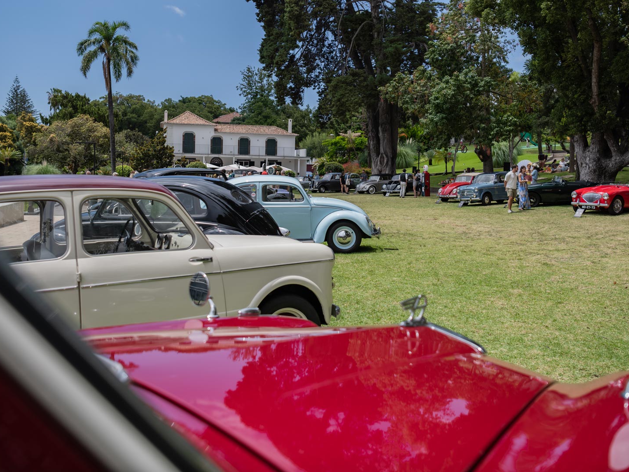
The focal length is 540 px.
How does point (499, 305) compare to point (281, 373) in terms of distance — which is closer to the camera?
point (281, 373)

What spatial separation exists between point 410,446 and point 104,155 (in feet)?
175

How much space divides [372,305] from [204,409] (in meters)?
5.97

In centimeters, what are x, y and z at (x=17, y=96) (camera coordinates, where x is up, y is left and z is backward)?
(99, 211, -384)

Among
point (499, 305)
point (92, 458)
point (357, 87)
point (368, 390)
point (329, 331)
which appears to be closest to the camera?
point (92, 458)

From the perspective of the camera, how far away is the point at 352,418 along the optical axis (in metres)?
1.31

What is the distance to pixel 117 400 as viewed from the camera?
0.51 m

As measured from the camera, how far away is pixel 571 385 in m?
1.67

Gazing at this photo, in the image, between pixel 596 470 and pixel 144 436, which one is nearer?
pixel 144 436

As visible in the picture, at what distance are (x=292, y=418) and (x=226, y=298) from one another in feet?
10.4

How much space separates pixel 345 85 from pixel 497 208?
16.2m

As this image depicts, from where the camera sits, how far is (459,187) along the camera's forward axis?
24.1 m

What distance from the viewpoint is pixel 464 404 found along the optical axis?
147 cm

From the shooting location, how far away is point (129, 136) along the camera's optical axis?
68649mm

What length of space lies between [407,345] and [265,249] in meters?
2.84

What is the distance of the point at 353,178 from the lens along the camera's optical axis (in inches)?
1577

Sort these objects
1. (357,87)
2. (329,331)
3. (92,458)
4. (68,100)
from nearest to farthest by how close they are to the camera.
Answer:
1. (92,458)
2. (329,331)
3. (357,87)
4. (68,100)

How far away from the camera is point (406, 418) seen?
4.44ft

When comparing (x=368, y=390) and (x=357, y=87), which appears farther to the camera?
(x=357, y=87)

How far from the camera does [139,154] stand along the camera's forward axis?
3997cm

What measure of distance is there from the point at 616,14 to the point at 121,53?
3177 centimetres

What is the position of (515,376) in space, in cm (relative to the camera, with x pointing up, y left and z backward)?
(-45, -63, -173)

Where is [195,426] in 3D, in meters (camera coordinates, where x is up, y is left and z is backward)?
(-0.43, 0.27, -1.23)
